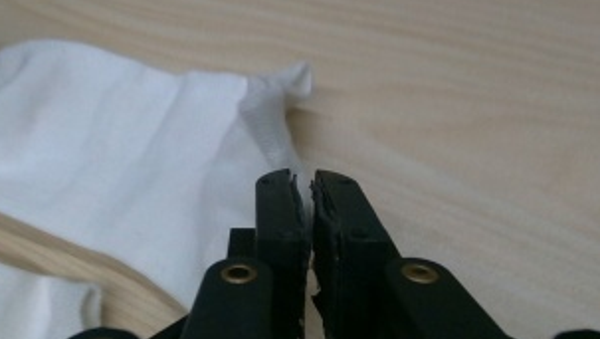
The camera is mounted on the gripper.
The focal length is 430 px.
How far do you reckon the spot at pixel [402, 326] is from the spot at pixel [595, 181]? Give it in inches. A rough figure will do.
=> I get 4in.
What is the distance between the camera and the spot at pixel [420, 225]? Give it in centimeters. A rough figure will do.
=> The spot at pixel [420, 225] sits about 14cm away.
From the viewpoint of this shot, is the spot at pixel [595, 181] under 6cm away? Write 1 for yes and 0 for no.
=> 0
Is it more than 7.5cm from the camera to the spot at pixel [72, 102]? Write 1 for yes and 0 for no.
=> 1
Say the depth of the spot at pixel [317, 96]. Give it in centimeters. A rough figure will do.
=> Somewhere near 17cm.
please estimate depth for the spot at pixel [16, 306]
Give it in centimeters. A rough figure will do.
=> It's 13cm away.
